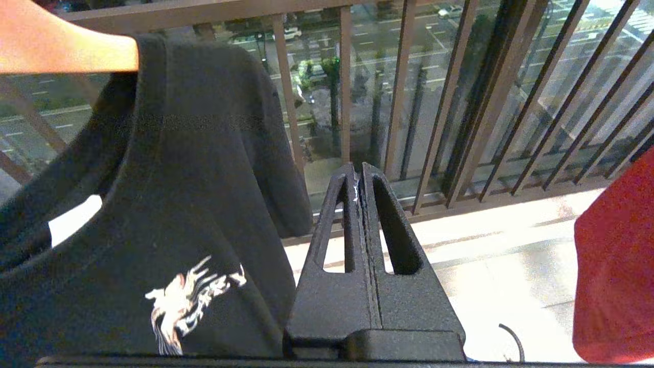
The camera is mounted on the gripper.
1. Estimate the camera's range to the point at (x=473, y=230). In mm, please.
1194 mm or so.
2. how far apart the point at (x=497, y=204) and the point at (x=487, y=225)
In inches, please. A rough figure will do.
Somewhere around 4 in.
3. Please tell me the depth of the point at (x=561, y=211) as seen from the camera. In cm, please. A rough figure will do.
It's 124 cm away.
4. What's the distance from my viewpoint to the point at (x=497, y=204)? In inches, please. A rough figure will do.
I'd say 49 in.
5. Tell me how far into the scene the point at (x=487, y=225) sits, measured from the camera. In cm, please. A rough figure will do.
It's 121 cm away.
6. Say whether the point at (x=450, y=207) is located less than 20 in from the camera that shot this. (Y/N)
N.
